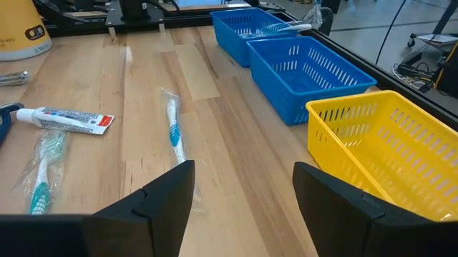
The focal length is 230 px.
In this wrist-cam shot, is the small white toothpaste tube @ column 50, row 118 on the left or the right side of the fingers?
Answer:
Left
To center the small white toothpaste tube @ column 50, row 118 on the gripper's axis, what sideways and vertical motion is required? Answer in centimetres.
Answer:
21.4 cm left and 2.5 cm down
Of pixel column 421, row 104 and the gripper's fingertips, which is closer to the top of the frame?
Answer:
Pixel column 421, row 104
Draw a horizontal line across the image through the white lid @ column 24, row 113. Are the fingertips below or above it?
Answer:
Below
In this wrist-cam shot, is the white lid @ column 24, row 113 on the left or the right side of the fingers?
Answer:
Left
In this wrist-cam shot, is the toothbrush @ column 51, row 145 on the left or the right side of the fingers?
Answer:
Left
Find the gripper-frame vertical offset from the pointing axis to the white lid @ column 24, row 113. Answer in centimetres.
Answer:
2.2 cm down
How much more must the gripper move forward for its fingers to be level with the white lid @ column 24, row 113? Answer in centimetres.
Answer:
16.6 cm
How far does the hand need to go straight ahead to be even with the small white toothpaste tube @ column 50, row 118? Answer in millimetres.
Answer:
158 mm
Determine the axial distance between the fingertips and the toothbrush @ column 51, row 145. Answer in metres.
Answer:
0.124 m
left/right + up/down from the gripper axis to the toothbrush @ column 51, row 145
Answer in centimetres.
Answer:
19.3 cm left and 4.5 cm down
